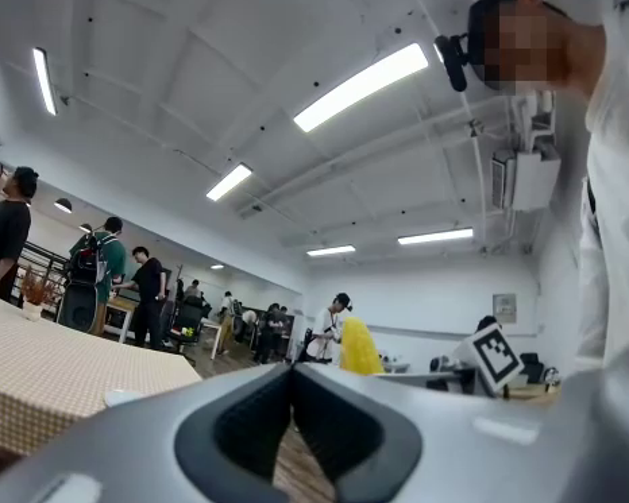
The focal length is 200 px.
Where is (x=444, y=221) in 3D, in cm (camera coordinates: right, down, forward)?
(234.2, -54.3, 342.7)

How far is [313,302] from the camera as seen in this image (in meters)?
5.458

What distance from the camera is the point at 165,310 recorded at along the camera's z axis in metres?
2.750

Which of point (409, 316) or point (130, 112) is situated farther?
point (409, 316)

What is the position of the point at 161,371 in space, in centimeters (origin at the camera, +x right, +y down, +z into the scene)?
(-66.3, 53.4, 66.0)

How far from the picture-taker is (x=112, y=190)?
98.92 inches

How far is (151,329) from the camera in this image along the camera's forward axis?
2300 mm

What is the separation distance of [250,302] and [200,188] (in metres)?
3.248

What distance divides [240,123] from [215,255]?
2.666m

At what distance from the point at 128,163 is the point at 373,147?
13.651 feet

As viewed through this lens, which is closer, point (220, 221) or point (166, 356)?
point (166, 356)

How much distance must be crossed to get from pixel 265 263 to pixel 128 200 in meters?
3.295

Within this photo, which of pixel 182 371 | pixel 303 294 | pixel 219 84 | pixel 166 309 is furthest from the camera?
pixel 303 294

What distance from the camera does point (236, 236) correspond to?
4435 mm

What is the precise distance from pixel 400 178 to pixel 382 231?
4.282 feet

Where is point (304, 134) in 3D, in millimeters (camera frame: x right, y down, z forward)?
(-105, -1617, 2608)

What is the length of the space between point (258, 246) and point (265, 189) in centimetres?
158.7

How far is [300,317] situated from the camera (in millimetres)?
5314

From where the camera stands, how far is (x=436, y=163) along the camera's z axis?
2.537 meters

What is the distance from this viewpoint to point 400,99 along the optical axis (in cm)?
193.1

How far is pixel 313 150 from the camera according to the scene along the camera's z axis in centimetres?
283.5

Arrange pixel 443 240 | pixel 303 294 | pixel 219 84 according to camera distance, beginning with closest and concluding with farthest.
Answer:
pixel 219 84 < pixel 443 240 < pixel 303 294

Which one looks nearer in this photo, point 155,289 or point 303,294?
point 155,289
